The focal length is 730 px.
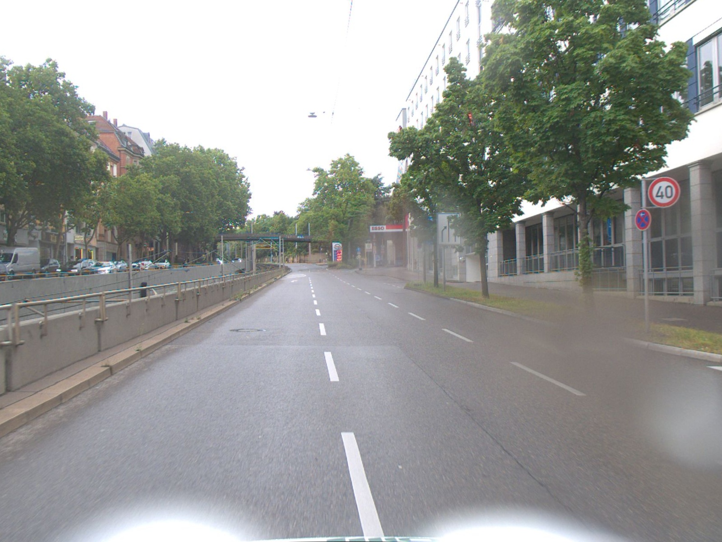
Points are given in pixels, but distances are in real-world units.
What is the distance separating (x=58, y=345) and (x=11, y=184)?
170 ft

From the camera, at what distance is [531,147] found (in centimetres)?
1888

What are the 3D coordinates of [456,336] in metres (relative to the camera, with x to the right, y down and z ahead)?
(2.08, 1.35, 15.96)

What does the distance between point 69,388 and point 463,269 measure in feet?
176

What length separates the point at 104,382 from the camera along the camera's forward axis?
364 inches

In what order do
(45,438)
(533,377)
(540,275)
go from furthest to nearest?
(540,275) → (533,377) → (45,438)

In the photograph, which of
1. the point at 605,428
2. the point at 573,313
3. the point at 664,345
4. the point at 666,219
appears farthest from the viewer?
the point at 666,219

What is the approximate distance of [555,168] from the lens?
19.8 metres

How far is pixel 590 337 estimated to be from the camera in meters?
16.0

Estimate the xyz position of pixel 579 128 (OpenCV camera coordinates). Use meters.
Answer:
(5.34, -3.30, 17.90)

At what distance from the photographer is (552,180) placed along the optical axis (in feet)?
65.0

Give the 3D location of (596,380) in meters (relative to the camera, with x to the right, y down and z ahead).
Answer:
(3.23, 1.42, 10.08)

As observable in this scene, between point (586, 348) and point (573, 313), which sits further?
point (573, 313)

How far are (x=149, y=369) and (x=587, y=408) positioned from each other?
607 cm

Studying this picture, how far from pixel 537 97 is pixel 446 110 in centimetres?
1125

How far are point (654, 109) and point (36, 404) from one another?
1568 centimetres

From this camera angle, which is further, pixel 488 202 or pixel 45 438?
pixel 488 202

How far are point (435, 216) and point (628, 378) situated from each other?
32.0m

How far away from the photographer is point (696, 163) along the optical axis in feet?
78.1

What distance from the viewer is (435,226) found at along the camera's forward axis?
41.0 meters

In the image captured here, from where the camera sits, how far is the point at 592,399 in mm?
8593

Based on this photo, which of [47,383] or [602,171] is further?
[602,171]

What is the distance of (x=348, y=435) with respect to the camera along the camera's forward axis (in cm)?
667
